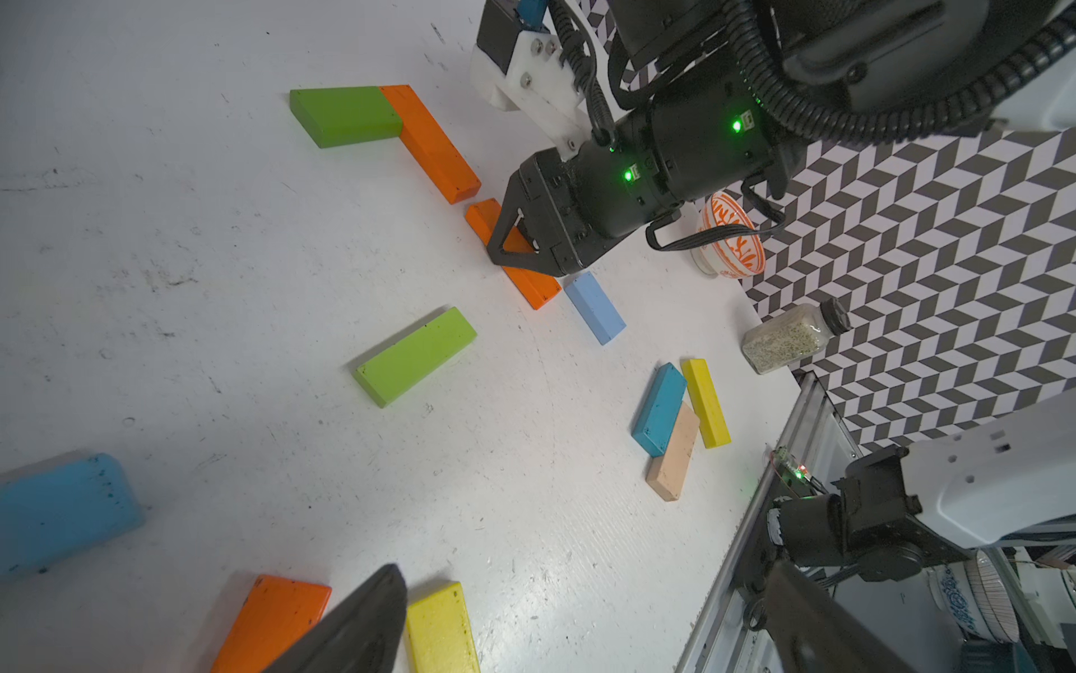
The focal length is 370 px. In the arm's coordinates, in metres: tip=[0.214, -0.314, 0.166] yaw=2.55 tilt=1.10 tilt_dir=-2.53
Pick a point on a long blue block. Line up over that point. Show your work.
Long blue block: pixel (652, 433)
Going straight down, the gripper lands at: (410, 578)
Error right in the image ≈ 0.179 m
Error up in the image ≈ 0.106 m
Image right, in the arm's axes = (cos(yaw), sin(yaw)) = (cos(2.55), sin(2.55)) = (-0.830, 0.558)
Image up, in the arm's axes = (-sin(yaw), cos(yaw)) = (-0.558, -0.830)
Move = error right × image right + error up × image up = 0.179 × (-0.830, 0.558) + 0.106 × (-0.558, -0.830) = (-0.208, 0.012) m
Goal = tip + move = (0.214, -0.314) + (-0.208, 0.012) = (0.006, -0.302) m
Length of the move = √((-0.208)² + 0.012²) = 0.208 m
Lined up already (within 0.02 m)? 0.208 ≥ 0.02, so no
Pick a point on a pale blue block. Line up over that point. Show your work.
Pale blue block: pixel (584, 293)
Going straight down, the gripper lands at: (410, 578)
Error right in the image ≈ 0.106 m
Error up in the image ≈ 0.213 m
Image right, in the arm's axes = (cos(yaw), sin(yaw)) = (cos(2.55), sin(2.55)) = (-0.830, 0.558)
Image up, in the arm's axes = (-sin(yaw), cos(yaw)) = (-0.558, -0.830)
Move = error right × image right + error up × image up = 0.106 × (-0.830, 0.558) + 0.213 × (-0.558, -0.830) = (-0.207, -0.118) m
Goal = tip + move = (0.214, -0.314) + (-0.207, -0.118) = (0.007, -0.432) m
Length of the move = √((-0.207)² + (-0.118)²) = 0.238 m
Lined up already (within 0.02 m)? 0.238 ≥ 0.02, so no
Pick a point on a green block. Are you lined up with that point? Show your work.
Green block: pixel (405, 363)
Going straight down, the gripper lands at: (410, 578)
Error right in the image ≈ -0.027 m
Error up in the image ≈ 0.107 m
Image right, in the arm's axes = (cos(yaw), sin(yaw)) = (cos(2.55), sin(2.55)) = (-0.830, 0.558)
Image up, in the arm's axes = (-sin(yaw), cos(yaw)) = (-0.558, -0.830)
Move = error right × image right + error up × image up = -0.027 × (-0.830, 0.558) + 0.107 × (-0.558, -0.830) = (-0.037, -0.104) m
Goal = tip + move = (0.214, -0.314) + (-0.037, -0.104) = (0.177, -0.418) m
Length of the move = √((-0.037)² + (-0.104)²) = 0.110 m
Lined up (within 0.02 m)? 0.110 ≥ 0.02, so no
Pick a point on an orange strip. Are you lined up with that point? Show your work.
Orange strip: pixel (431, 148)
Going straight down, the gripper lands at: (410, 578)
Error right in the image ≈ -0.045 m (as if seen from straight overhead; perspective puts the point's pixel right of the landing spot)
Error up in the image ≈ 0.272 m
Image right, in the arm's axes = (cos(yaw), sin(yaw)) = (cos(2.55), sin(2.55)) = (-0.830, 0.558)
Image up, in the arm's axes = (-sin(yaw), cos(yaw)) = (-0.558, -0.830)
Move = error right × image right + error up × image up = -0.045 × (-0.830, 0.558) + 0.272 × (-0.558, -0.830) = (-0.114, -0.251) m
Goal = tip + move = (0.214, -0.314) + (-0.114, -0.251) = (0.100, -0.565) m
Length of the move = √((-0.114)² + (-0.251)²) = 0.276 m
Lined up (within 0.02 m)? 0.276 ≥ 0.02, so no
